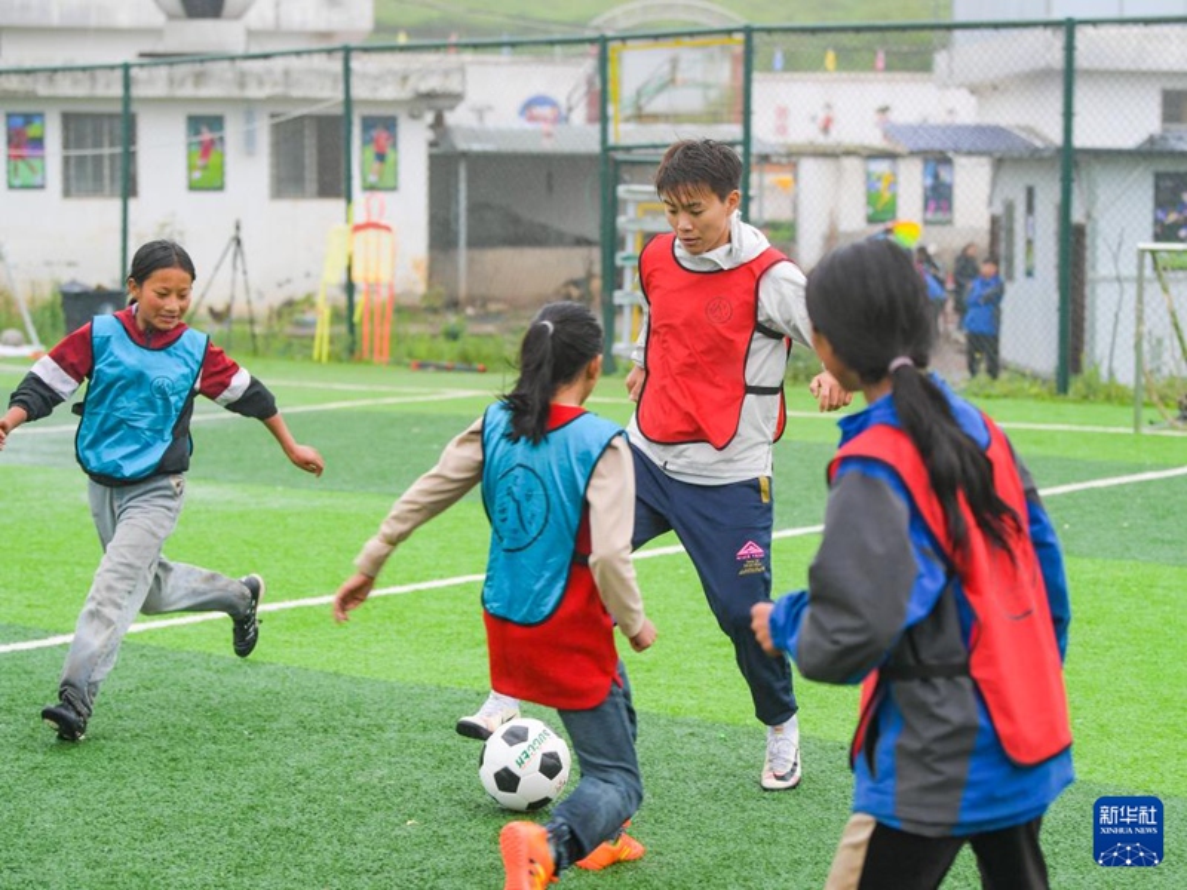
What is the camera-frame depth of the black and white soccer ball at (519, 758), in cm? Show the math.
Opposite edges: (524, 717), (524, 812)
True span across the line of sight ≈ 26.0 cm
Span in the image = 812 - 717 = 95 px
Focal length ≈ 1850 px
Distance from the camera = focal length · true span / span in the image = 1850 · 26.0 / 95 = 506.3 cm
